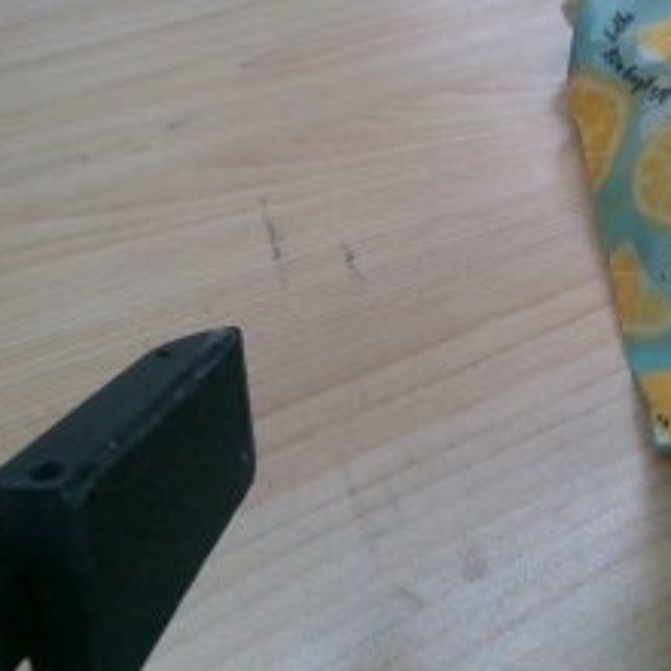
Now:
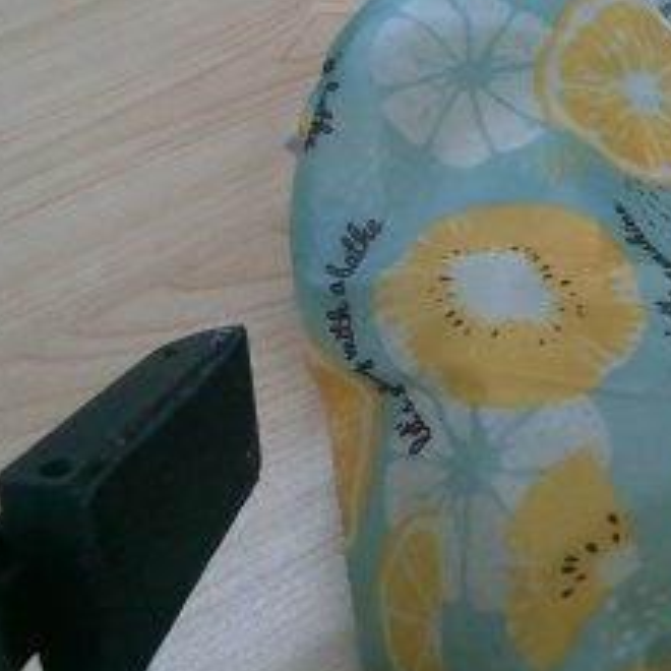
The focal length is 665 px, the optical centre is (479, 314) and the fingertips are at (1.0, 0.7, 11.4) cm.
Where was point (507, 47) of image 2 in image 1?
out of view
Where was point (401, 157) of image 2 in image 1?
out of view
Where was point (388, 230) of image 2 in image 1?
[636, 19]
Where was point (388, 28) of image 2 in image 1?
out of view
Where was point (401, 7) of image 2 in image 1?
out of view
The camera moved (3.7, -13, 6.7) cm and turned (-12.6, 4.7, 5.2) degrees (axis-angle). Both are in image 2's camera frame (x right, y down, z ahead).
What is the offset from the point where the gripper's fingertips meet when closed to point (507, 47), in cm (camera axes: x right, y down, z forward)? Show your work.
Match in image 1: out of view, so can't triangulate
Depth by eye: about 14.3 cm
Right of the camera = (x - centre x) * depth / focal length = (507 - 479) * 14.3 / 665 = 0.6 cm
Down from the camera = (y - centre y) * depth / focal length = (47 - 314) * 14.3 / 665 = -5.7 cm
Offset = (right, down, depth) - fingertips = (0.6, -5.7, 14.3) - (1.0, 0.7, 11.4) = (-0.4, -6.4, 2.9) cm
If I closed now, would that point be between the fingertips? no
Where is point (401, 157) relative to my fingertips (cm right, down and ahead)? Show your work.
Match in image 1: out of view, so can't triangulate
Depth by eye: about 13.3 cm
Right of the camera = (x - centre x) * depth / focal length = (401 - 479) * 13.3 / 665 = -1.6 cm
Down from the camera = (y - centre y) * depth / focal length = (157 - 314) * 13.3 / 665 = -3.1 cm
Offset = (right, down, depth) - fingertips = (-1.6, -3.1, 13.3) - (1.0, 0.7, 11.4) = (-2.6, -3.8, 1.9) cm
If I closed now, would that point be between the fingertips? no
